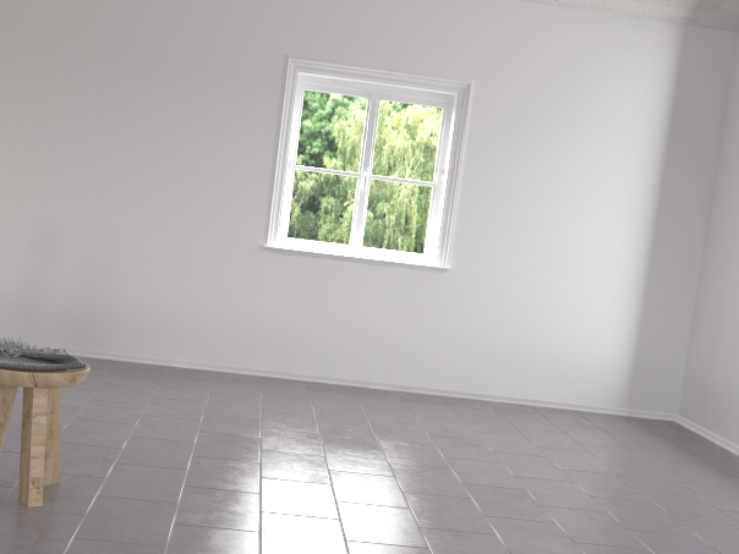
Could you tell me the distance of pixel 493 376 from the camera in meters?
7.31

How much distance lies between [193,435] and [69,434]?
60 cm

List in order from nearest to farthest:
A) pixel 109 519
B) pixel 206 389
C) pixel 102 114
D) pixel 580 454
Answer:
pixel 109 519, pixel 580 454, pixel 206 389, pixel 102 114

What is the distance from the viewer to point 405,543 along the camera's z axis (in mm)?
3885

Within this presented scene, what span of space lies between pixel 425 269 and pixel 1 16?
10.3 feet

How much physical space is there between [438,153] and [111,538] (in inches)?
173

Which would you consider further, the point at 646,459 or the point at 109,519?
the point at 646,459

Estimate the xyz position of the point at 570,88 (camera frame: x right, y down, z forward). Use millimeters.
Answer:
(1323, -1238, 7217)

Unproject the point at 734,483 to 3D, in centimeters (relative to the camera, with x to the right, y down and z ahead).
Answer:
(190, 108, 565)

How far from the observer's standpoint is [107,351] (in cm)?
704

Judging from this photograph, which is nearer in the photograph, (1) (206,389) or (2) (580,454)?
(2) (580,454)

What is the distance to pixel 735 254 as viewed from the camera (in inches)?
271

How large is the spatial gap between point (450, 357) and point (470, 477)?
7.46ft

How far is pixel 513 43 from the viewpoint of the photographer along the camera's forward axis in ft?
23.5

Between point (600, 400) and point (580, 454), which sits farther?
point (600, 400)

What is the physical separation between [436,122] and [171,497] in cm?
395

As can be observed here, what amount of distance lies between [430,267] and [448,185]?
0.56 metres

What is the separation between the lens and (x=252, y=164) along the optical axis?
7047 millimetres

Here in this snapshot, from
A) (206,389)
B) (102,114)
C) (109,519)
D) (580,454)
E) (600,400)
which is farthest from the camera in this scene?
(600,400)

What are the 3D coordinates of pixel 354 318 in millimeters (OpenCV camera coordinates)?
(-102, 277, 7185)

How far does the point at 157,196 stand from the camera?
7.00m

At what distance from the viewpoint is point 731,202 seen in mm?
7050

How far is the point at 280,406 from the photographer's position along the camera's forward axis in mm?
6173
